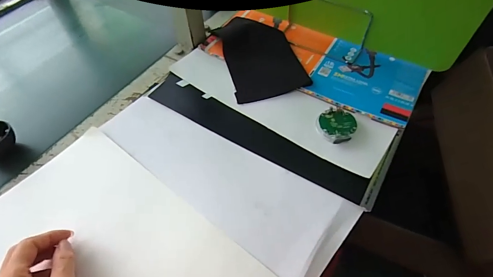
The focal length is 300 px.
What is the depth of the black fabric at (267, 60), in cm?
53.3
